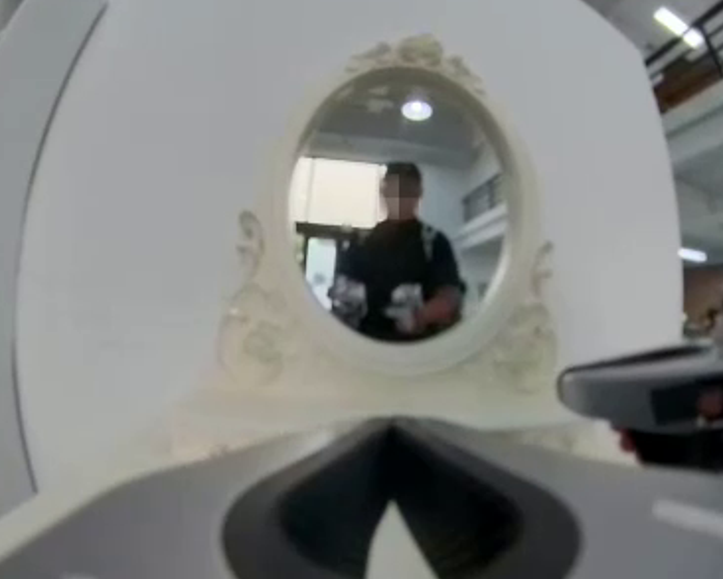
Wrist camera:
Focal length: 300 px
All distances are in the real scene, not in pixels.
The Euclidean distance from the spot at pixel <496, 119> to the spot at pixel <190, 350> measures 75 cm.
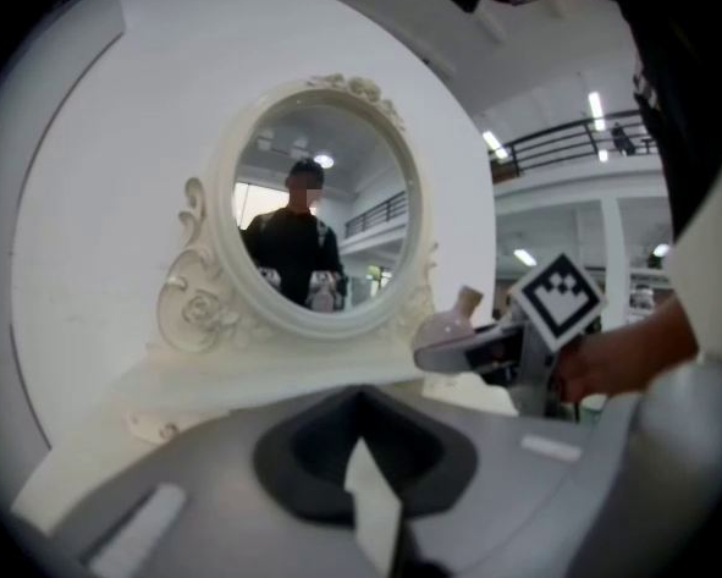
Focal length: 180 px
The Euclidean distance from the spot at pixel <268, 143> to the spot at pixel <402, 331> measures 55 cm.
